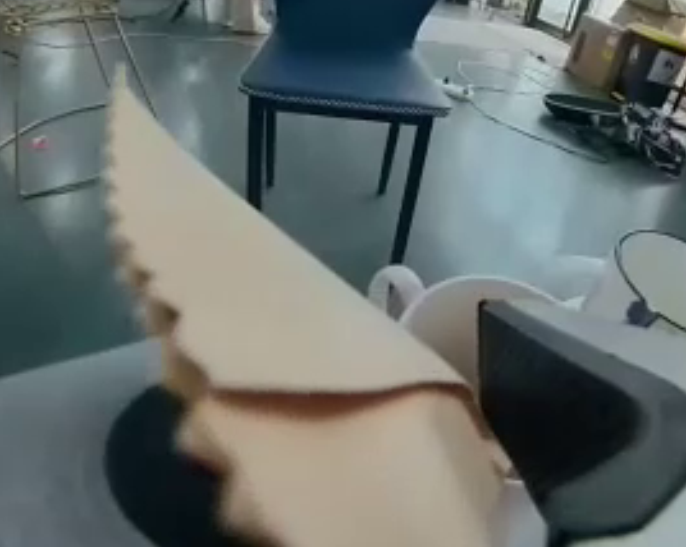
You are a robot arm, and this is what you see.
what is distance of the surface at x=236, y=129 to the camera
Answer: 129.5 cm, roughly.
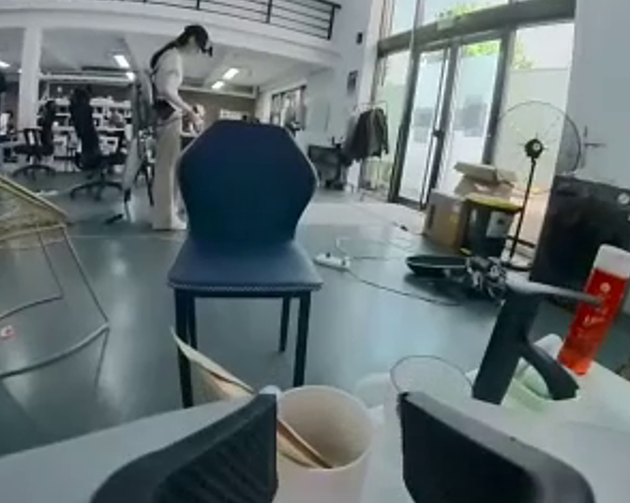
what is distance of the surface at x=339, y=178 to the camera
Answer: 559.4 cm, roughly.
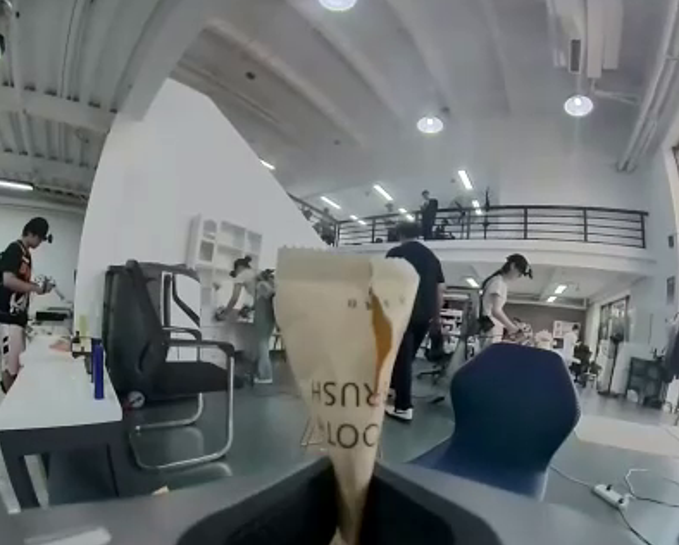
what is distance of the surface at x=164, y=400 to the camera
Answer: 166.3 cm, roughly.
